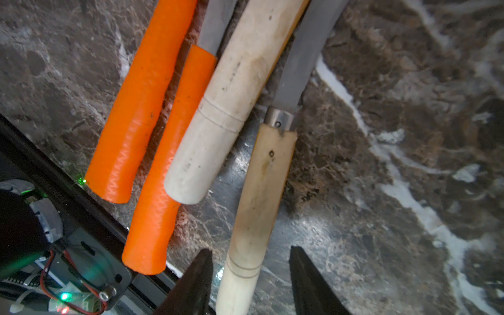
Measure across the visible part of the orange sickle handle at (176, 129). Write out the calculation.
True size ≈ 14.2 cm
Edges: (140, 272), (197, 46)
Size in the image = √((197 - 140)² + (272 - 46)²) = 233 px
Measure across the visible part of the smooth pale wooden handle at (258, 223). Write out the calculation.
True size ≈ 2.1 cm
Edges: (236, 217), (272, 227)
Size in the image = √((272 - 236)² + (227 - 217)²) = 37 px
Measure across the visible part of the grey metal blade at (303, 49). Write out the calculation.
True size ≈ 1.4 cm
Edges: (292, 45), (318, 56)
Size in the image = √((318 - 292)² + (56 - 45)²) = 28 px
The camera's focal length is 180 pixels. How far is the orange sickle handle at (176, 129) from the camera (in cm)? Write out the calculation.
Depth = focal length × true size / size in the image = 180 × 14.2 / 233 = 11.0 cm
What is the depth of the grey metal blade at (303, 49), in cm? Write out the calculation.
Depth = focal length × true size / size in the image = 180 × 1.4 / 28 = 9.0 cm
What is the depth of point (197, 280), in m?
0.071
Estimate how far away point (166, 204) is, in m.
0.114
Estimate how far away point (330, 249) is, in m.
0.114
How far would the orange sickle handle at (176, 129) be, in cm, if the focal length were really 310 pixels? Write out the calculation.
Depth = focal length × true size / size in the image = 310 × 14.2 / 233 = 18.9 cm
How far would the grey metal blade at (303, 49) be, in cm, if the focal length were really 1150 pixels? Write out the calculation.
Depth = focal length × true size / size in the image = 1150 × 1.4 / 28 = 57.5 cm
